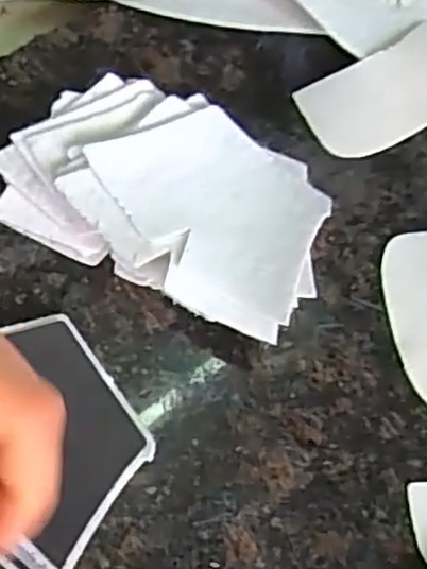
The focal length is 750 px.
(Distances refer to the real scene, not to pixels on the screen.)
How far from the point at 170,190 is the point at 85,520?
0.141 meters

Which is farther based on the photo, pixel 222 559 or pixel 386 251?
pixel 386 251

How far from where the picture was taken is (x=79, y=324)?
1.047 feet

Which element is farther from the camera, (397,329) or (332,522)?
(397,329)

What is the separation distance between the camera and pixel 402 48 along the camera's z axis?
0.385m

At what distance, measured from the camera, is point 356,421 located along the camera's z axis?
324 millimetres

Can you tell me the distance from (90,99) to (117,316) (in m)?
0.097

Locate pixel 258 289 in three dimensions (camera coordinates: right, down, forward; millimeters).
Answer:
(18, 2, 305)

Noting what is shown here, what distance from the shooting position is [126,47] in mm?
372

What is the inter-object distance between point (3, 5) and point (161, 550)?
0.924 ft

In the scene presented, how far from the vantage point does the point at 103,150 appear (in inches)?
12.68

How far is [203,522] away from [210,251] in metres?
0.112

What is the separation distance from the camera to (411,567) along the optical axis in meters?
0.304

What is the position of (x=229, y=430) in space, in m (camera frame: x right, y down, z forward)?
(0.007, 0.062, 0.314)

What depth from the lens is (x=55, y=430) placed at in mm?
190

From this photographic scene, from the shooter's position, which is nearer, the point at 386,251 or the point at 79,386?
the point at 79,386

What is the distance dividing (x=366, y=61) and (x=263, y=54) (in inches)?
1.97

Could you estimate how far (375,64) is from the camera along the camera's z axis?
378mm

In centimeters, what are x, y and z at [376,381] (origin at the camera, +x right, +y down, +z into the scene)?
(7.2, 4.3, 33.3)

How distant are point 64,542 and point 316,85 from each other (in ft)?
0.793

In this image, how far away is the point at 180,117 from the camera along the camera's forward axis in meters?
0.332
